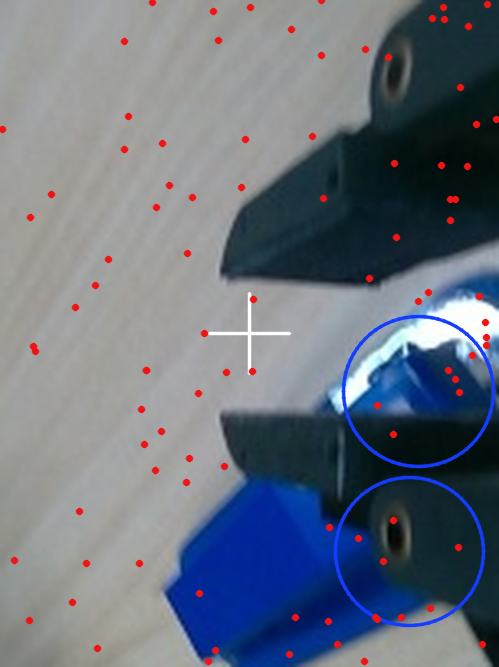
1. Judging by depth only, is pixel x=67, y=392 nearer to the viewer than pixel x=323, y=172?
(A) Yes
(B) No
B
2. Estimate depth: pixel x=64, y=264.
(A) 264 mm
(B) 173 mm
A
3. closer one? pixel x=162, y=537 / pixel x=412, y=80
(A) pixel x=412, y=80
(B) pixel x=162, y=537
A
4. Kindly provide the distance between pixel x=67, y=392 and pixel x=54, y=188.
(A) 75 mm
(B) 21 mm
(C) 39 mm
A
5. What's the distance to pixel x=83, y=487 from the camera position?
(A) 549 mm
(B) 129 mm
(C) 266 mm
C
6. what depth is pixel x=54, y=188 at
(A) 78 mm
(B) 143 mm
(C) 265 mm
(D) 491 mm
C
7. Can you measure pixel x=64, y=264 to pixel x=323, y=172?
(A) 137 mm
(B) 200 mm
B
